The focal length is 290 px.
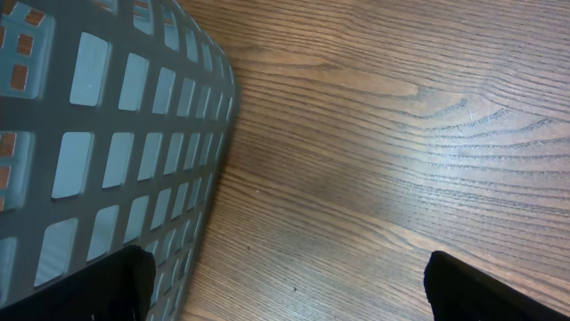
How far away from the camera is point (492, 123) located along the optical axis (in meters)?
0.235

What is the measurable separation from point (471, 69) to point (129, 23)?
250 millimetres

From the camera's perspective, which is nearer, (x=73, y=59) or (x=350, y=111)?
(x=73, y=59)

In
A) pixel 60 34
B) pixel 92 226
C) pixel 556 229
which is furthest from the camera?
pixel 556 229

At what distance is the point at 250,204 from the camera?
29.4 centimetres

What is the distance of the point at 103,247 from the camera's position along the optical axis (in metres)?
0.138

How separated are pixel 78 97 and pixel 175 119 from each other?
2.58 inches

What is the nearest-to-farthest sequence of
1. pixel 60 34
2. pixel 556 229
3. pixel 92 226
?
pixel 60 34 < pixel 92 226 < pixel 556 229

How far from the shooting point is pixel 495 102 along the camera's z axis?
23.4 cm

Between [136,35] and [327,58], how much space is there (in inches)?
7.17

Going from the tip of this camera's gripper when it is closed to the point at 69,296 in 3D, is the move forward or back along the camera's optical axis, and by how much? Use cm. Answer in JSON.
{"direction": "back", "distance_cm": 3.2}

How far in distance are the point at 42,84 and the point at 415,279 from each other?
0.943ft

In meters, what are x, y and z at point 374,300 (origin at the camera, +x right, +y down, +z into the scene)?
(0.083, 0.129, 0.268)

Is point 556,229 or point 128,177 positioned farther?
point 556,229

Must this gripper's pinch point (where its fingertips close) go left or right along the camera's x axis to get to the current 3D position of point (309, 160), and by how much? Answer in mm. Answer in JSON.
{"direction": "right", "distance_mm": 24}

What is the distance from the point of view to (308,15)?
0.880ft

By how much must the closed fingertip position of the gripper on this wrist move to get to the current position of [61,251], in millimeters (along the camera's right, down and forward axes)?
(-88, 2, 18)

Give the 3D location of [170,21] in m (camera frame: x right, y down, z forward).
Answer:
(-0.059, -0.072, 0.148)

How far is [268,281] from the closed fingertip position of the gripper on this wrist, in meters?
0.219

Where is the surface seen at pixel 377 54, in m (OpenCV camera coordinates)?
(0.081, -0.094, 0.255)

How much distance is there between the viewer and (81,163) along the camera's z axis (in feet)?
0.365

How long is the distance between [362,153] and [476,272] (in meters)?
0.191

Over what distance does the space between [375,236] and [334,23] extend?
19.8 cm

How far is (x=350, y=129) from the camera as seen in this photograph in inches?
10.42

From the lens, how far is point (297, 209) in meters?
0.282

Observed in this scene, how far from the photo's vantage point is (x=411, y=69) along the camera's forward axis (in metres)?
0.249

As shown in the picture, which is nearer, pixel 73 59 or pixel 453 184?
pixel 73 59
